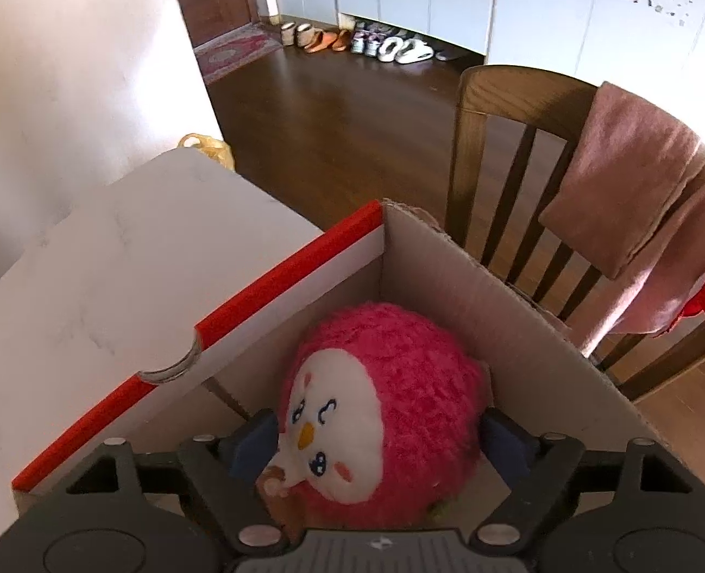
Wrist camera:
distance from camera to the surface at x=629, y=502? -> 2.2in.
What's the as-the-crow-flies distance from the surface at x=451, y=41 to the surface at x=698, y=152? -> 68.5in.
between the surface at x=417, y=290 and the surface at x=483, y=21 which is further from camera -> The surface at x=483, y=21.
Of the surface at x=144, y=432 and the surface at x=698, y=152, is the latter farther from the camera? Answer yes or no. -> Yes.
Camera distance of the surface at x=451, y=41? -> 66.0in.
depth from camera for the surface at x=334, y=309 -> 7.2in.
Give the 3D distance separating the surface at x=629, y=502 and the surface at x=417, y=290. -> 5.4in.
